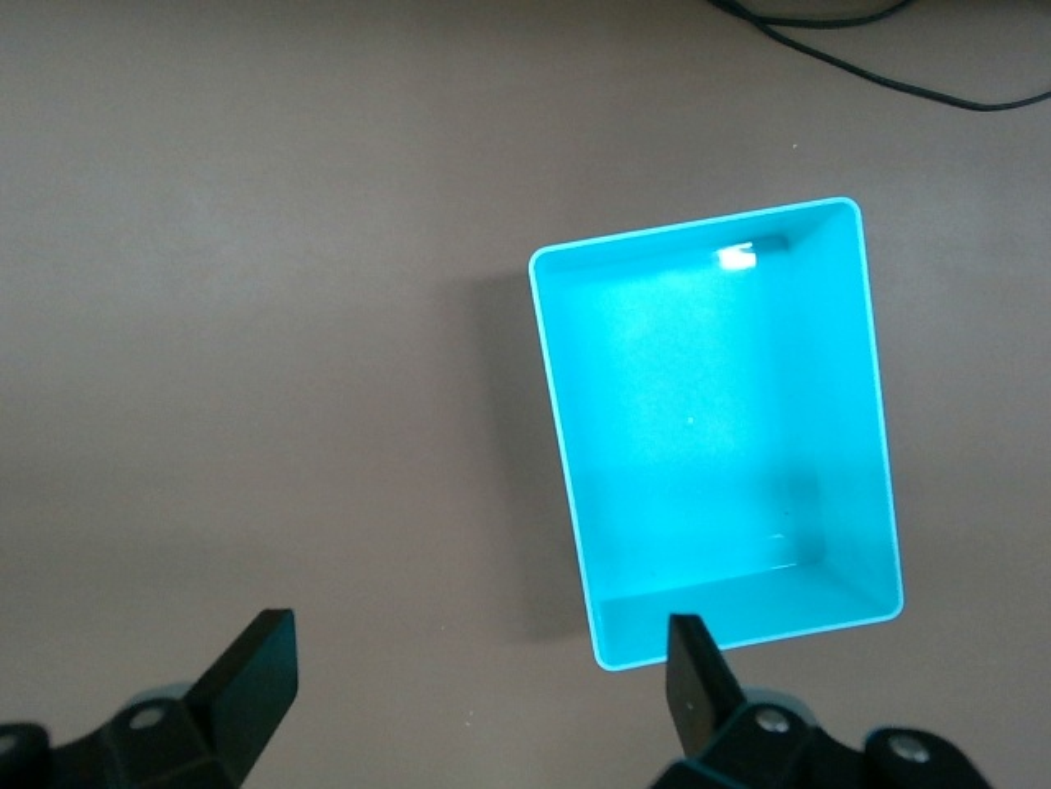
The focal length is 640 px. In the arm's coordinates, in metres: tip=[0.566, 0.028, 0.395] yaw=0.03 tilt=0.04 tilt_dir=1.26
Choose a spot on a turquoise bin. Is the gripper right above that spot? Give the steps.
Turquoise bin: pixel (710, 344)
Spot straight below the gripper: (506, 431)
Offset right in the image ≈ 0.180 m
Offset up in the image ≈ 0.074 m
Image right, in the arm's axes = (cos(yaw), sin(yaw)) = (cos(0.03), sin(0.03)) = (1.000, 0.030)
Image up, in the arm's axes = (-sin(yaw), cos(yaw)) = (-0.030, 1.000)
Move = offset right · image right + offset up · image up = 0.180 · (1.000, 0.030) + 0.074 · (-0.030, 1.000) = (0.178, 0.079) m
Goal = tip + move = (0.566, 0.028) + (0.178, 0.079) = (0.744, 0.107) m
Length of the move = √(0.178² + 0.079²) = 0.195 m
Lined up (within 0.02 m)? 0.195 ≥ 0.02, so no
